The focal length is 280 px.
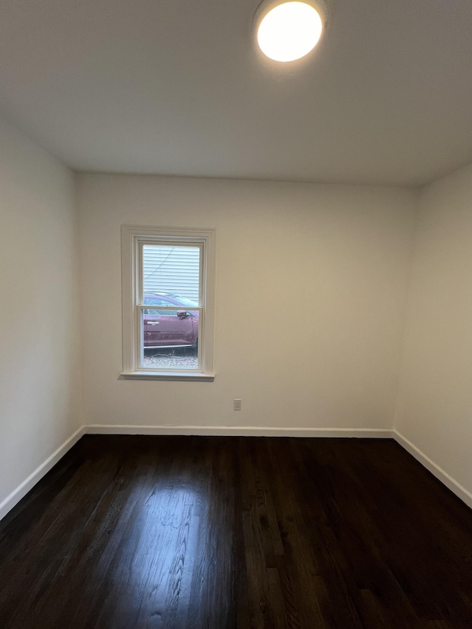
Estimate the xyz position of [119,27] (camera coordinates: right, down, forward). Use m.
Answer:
(-0.43, -1.07, 1.07)

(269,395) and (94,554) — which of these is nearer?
(94,554)

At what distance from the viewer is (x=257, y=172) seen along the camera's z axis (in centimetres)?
243

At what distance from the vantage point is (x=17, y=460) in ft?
6.32

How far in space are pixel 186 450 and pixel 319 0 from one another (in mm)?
2916

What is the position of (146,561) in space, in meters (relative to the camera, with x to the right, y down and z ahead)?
(-0.49, 1.36, 1.53)

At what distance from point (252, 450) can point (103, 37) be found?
2882 millimetres

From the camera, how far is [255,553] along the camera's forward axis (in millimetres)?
1607

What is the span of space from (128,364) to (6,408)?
41.5 inches

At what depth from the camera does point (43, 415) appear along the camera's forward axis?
7.24 ft

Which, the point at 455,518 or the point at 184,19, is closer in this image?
the point at 184,19

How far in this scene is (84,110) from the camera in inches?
62.6

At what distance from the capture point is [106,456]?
247 centimetres

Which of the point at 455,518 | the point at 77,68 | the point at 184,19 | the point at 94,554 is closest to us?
the point at 184,19

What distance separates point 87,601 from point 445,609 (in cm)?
174

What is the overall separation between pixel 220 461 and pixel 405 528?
1.39m

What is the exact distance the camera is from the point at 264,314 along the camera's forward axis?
276 centimetres

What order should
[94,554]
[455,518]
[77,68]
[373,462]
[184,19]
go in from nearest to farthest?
[184,19] → [77,68] → [94,554] → [455,518] → [373,462]

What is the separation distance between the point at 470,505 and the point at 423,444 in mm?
555

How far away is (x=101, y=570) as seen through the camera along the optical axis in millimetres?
1471

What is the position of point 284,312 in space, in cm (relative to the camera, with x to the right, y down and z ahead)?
(47, -1, 277)

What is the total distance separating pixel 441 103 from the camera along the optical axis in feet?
4.75

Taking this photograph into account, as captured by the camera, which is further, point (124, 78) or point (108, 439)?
point (108, 439)
